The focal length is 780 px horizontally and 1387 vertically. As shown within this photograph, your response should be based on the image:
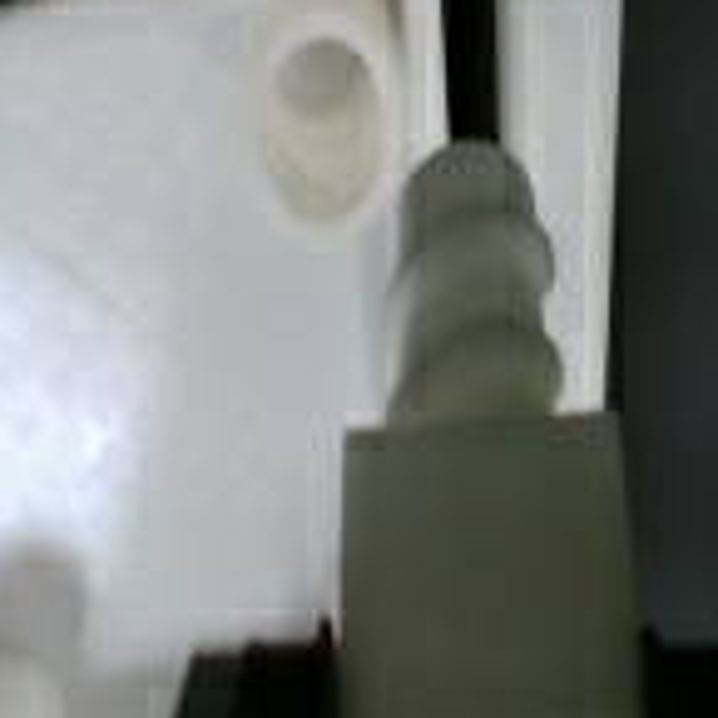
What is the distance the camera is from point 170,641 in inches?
9.94

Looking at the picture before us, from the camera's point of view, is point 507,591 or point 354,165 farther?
point 354,165

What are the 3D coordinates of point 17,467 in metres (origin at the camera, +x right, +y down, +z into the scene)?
(-0.091, 0.016, 0.222)

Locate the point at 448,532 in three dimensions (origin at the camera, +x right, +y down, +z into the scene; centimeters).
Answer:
(0.9, 1.0, 7.8)

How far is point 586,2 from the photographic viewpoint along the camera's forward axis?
156 millimetres

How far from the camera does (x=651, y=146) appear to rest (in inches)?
8.01

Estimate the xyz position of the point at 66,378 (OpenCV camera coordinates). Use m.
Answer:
(-0.076, 0.003, 0.213)

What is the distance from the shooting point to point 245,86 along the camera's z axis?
0.19 metres

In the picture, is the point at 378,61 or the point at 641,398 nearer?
the point at 378,61

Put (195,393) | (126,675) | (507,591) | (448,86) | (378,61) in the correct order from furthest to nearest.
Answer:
(126,675)
(195,393)
(448,86)
(378,61)
(507,591)

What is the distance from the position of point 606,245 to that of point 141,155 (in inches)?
4.40

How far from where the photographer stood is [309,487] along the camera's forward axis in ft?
0.77

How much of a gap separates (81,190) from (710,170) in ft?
0.54

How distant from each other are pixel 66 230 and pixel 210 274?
3.4cm

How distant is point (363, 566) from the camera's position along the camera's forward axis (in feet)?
0.26

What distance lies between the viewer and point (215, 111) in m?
0.19

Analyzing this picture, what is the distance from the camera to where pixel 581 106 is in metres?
0.17

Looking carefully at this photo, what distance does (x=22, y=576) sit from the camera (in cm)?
23.6

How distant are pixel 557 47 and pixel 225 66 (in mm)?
77

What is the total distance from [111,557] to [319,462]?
0.06m

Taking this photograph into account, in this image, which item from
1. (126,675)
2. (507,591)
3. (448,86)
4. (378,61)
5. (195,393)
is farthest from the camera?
(126,675)

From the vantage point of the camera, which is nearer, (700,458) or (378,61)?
(378,61)

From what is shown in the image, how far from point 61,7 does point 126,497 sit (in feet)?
0.33
